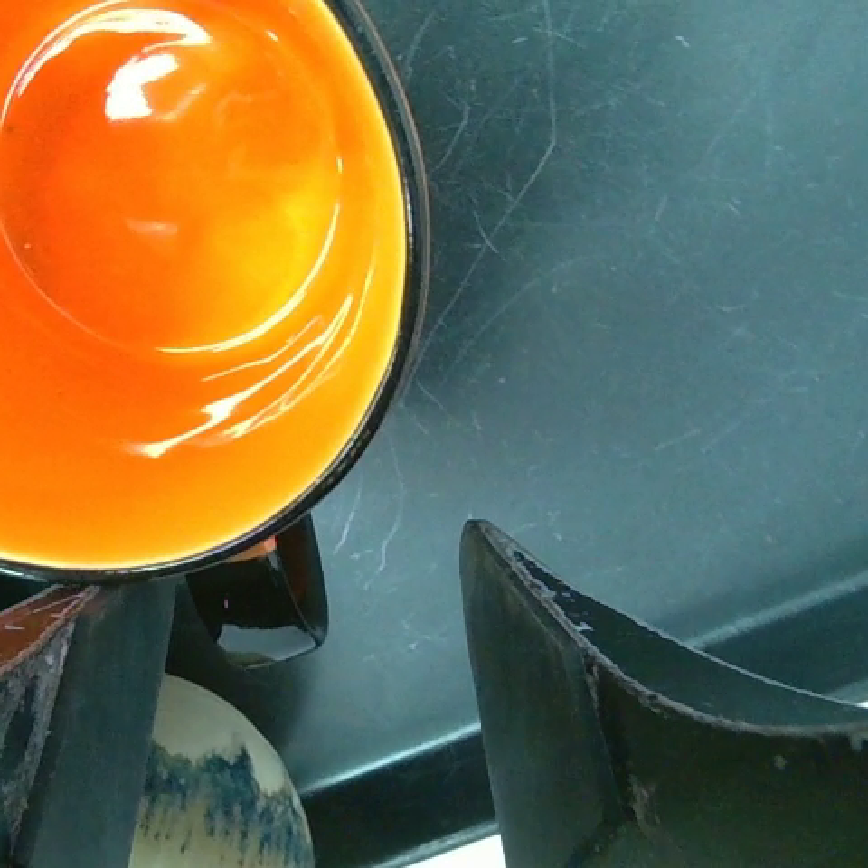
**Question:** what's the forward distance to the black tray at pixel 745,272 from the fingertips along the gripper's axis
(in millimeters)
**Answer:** 63 mm

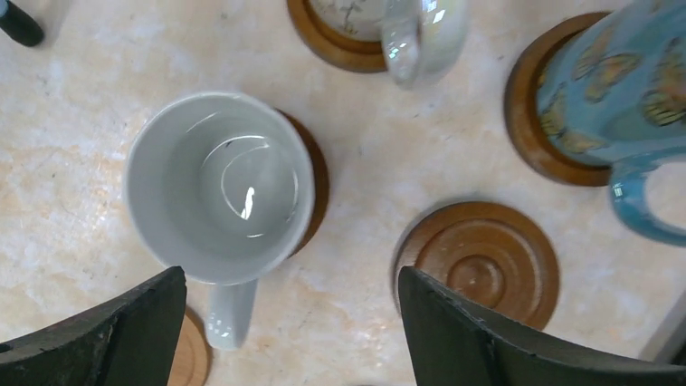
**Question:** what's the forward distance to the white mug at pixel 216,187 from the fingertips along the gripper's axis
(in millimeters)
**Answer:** 112 mm

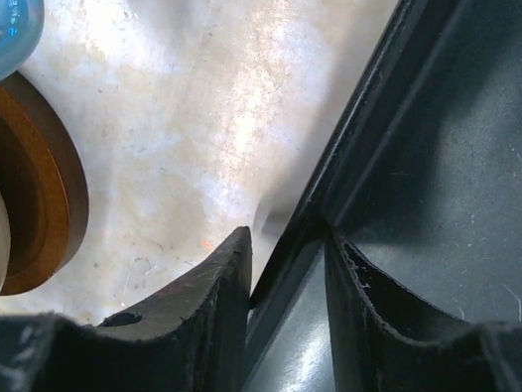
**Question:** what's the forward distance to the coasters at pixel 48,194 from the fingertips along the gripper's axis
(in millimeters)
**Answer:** 16 mm

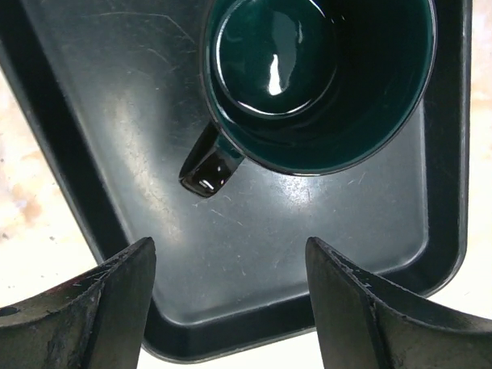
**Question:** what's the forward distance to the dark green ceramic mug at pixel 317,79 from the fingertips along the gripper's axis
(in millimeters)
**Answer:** 104 mm

